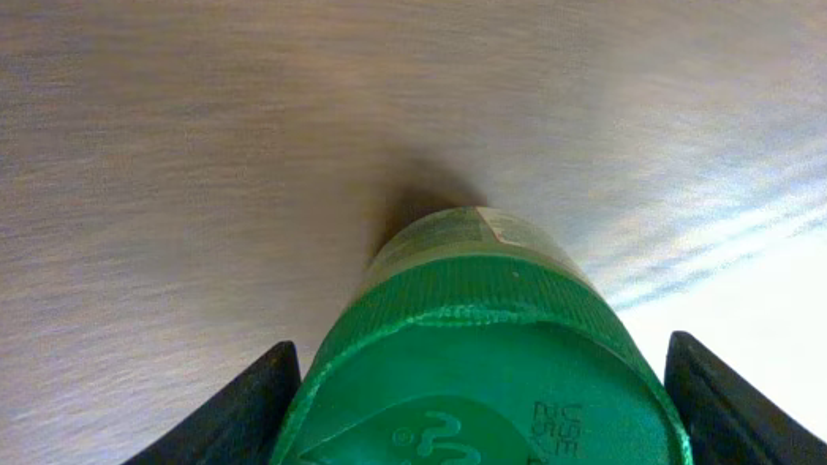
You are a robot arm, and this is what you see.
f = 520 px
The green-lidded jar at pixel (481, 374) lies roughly 2.3 cm from the fingertips.
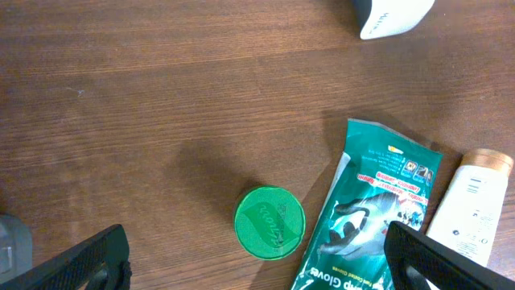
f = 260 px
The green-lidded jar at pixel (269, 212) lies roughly 15.2 cm from the fingertips.
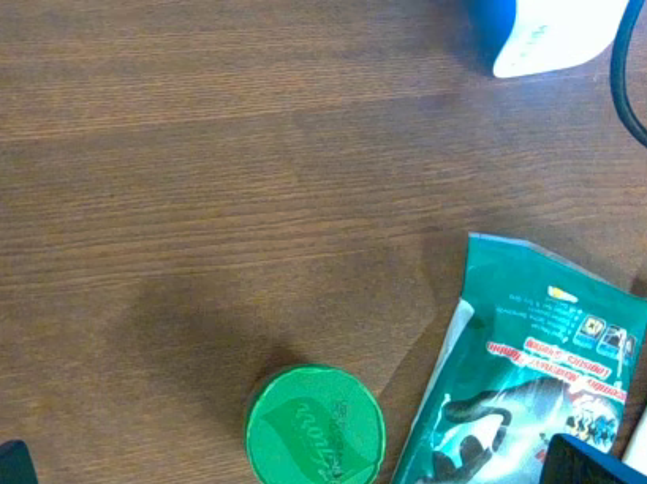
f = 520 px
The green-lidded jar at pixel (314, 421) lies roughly 15.2 cm from the fingertips.
